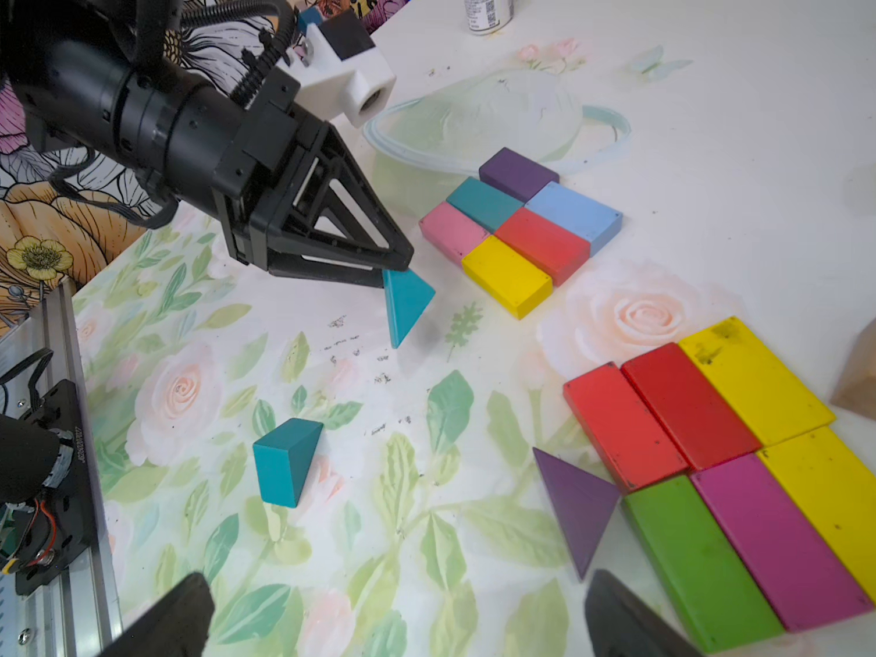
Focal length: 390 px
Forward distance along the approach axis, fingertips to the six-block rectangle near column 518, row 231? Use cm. About 22.6 centimeters
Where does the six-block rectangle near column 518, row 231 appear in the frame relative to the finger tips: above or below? Above
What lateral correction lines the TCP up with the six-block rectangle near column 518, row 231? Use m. 0.084 meters to the right
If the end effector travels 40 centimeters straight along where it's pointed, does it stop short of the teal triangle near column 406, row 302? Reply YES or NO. NO
